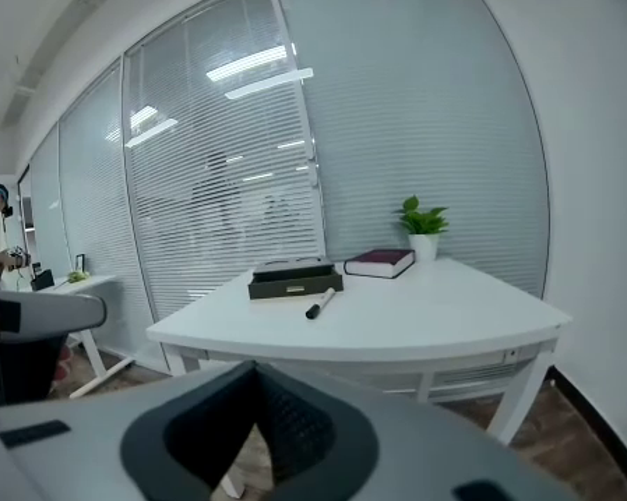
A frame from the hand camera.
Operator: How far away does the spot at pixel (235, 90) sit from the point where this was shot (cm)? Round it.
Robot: 79 cm or so.
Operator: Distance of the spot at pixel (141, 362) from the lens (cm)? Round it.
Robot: 113 cm, roughly.
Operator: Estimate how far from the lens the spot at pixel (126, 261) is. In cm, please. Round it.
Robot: It's about 99 cm away.
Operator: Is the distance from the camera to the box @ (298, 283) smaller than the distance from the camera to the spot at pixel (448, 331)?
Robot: no
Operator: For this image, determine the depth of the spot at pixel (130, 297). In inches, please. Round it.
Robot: It's roughly 41 in from the lens.
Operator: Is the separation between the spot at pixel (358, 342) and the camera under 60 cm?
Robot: yes
